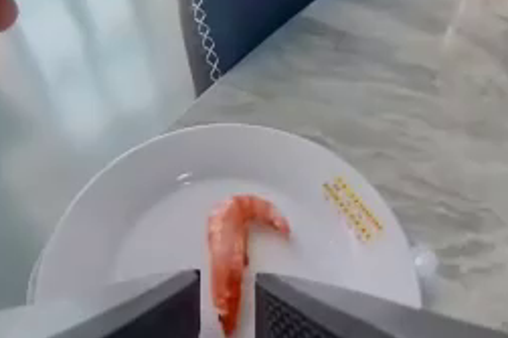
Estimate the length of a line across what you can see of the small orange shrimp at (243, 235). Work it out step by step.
Actual size ≈ 4.9 cm
Endpoints: (210, 294), (264, 199)
Size in pixels = √((264 − 210)² + (294 − 199)²) = 109 px
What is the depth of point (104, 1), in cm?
216.7
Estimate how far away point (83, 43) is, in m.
1.76
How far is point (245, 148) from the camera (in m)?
0.15
